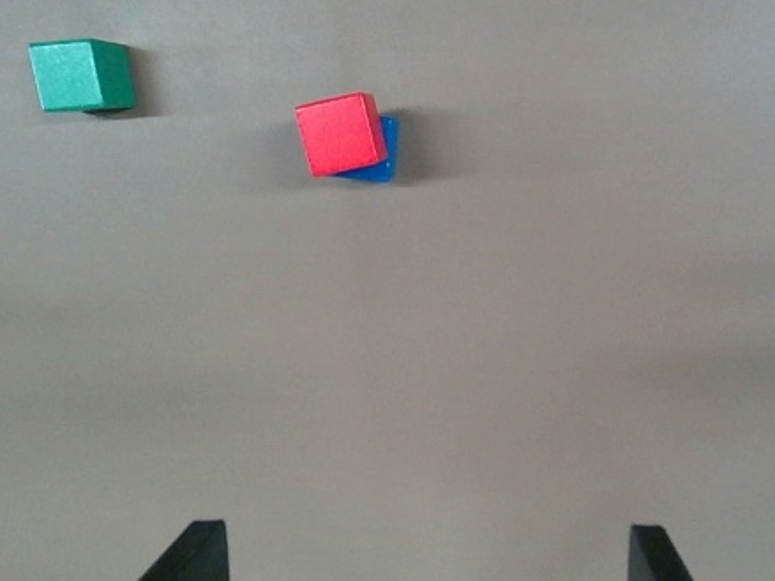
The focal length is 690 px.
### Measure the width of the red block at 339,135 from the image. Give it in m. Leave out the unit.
0.056

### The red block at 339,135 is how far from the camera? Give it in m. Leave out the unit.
0.476

